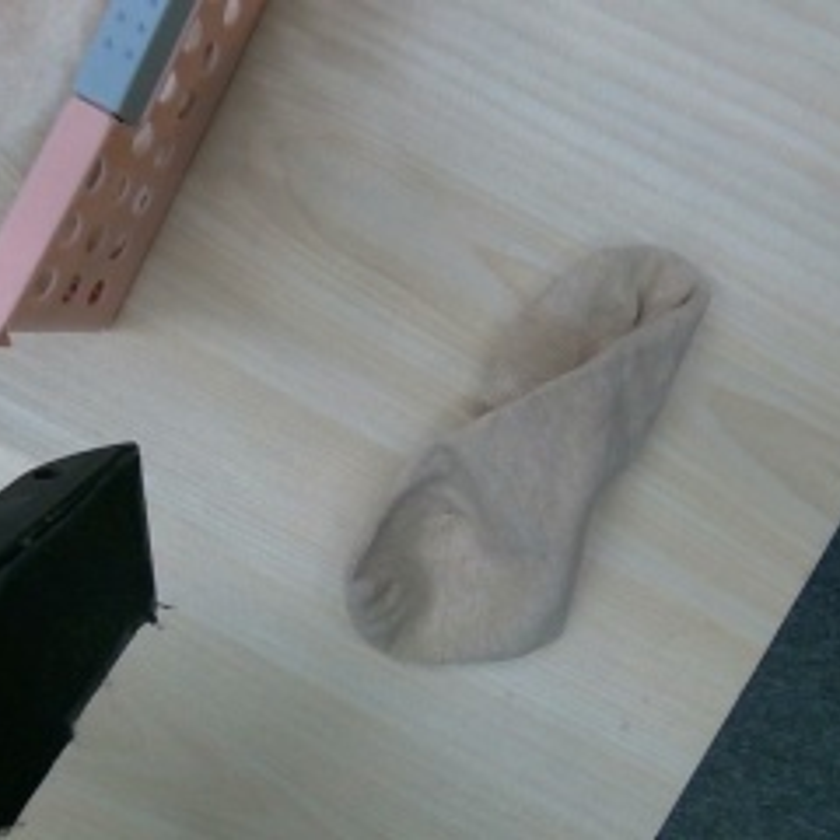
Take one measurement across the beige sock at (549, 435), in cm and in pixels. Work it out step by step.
Real size ≈ 15.1 cm
Edge pixels: (423, 660), (654, 248)
Size in the image = √((654 - 423)² + (660 - 248)²) = 472 px
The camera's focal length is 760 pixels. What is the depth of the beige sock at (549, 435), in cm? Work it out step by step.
Depth = focal length × real size / size in the image = 760 × 15.1 / 472 = 24.3 cm
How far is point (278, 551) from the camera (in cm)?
24.8
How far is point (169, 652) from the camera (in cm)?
25.1
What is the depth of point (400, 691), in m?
0.25
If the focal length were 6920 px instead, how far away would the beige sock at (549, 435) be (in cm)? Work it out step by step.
Depth = focal length × real size / size in the image = 6920 × 15.1 / 472 = 221.4 cm
